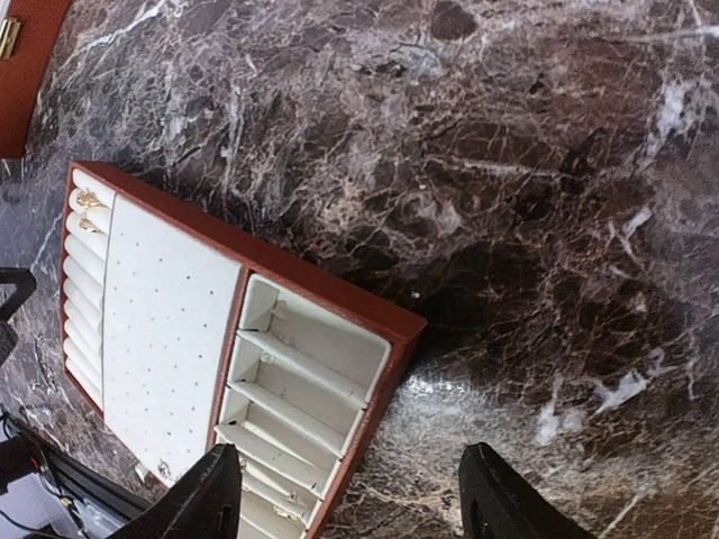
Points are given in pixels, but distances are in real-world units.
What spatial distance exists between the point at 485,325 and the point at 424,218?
40 mm

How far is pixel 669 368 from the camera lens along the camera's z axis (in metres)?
0.092

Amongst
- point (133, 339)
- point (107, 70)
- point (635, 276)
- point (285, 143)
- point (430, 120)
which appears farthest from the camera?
point (107, 70)

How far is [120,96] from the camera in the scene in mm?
187

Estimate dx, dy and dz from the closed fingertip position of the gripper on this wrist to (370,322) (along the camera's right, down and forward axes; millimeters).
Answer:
(6, -37, 19)

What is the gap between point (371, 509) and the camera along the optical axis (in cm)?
14.8

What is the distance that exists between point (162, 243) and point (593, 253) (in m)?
0.159

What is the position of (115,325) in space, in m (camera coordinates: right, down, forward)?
(-0.121, 0.028, 0.173)

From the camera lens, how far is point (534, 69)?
0.328 feet

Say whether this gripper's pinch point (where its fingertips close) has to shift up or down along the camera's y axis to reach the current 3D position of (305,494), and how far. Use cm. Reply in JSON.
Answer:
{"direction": "down", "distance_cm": 4.5}

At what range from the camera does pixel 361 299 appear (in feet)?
0.403

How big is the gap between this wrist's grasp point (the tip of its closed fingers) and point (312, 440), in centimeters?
5.2

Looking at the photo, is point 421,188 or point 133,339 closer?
point 421,188

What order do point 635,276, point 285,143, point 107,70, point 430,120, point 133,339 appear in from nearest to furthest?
point 635,276 < point 430,120 < point 285,143 < point 133,339 < point 107,70

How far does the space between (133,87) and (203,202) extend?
0.097 metres

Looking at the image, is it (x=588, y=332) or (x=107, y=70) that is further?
(x=107, y=70)

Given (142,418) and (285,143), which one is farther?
(142,418)

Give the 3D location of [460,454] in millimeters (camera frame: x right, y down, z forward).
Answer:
(41, 68, 128)

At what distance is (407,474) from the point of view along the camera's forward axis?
0.454 ft

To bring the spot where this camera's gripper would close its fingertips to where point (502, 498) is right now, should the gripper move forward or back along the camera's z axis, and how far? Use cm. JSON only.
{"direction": "back", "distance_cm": 2.6}

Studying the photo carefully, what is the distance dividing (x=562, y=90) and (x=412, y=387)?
0.112 metres

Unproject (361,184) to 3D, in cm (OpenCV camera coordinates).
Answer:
(0.4, -2.9, 13.1)

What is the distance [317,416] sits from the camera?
5.65 inches

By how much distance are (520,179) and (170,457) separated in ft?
0.661

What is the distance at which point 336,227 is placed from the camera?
137 millimetres

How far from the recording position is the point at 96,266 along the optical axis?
179 millimetres

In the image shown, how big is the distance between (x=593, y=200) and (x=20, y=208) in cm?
44.5
